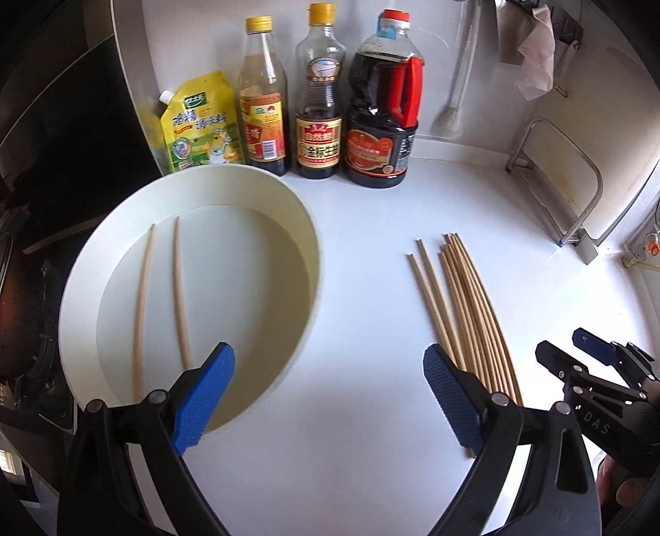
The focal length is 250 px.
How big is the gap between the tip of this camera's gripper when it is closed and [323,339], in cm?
10.8

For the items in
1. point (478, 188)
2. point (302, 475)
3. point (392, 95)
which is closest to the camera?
point (302, 475)

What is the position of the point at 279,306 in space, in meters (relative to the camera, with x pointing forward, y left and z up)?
(0.226, 0.046, -0.028)

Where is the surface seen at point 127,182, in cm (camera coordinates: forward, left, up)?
(28.6, 32.1, 15.0)

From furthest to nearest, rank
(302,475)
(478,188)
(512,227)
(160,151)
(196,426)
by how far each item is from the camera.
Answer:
(478,188)
(512,227)
(160,151)
(302,475)
(196,426)

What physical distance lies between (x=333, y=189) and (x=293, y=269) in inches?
6.47

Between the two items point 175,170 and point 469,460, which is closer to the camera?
point 469,460

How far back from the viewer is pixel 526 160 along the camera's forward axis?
0.405m

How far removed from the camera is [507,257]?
299 millimetres

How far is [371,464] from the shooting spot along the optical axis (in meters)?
0.173

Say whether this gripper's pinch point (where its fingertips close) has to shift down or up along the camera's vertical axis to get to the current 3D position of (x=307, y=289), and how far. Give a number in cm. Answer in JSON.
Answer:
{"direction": "up", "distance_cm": 2.3}

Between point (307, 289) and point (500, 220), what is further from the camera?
point (500, 220)

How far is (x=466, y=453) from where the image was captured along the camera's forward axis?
17.2 cm

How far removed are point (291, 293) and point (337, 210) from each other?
149mm

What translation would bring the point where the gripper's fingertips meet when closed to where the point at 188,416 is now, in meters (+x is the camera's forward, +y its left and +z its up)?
(-0.066, 0.046, -0.011)

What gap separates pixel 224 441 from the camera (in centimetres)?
17.7

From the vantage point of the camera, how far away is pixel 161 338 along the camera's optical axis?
20.1cm

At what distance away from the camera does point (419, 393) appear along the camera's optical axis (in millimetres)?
208

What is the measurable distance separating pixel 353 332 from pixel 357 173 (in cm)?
22.8

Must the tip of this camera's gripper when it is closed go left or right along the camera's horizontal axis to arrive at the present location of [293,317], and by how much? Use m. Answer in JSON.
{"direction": "left", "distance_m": 0.032}

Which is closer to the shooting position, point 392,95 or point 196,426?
point 196,426

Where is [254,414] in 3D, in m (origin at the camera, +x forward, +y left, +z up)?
(0.194, 0.066, -0.123)

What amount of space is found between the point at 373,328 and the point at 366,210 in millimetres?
165

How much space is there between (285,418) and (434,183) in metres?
0.393

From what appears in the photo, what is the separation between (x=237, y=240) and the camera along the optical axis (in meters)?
0.265

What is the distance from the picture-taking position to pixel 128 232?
24.6 centimetres

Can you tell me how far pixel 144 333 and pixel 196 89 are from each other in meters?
0.342
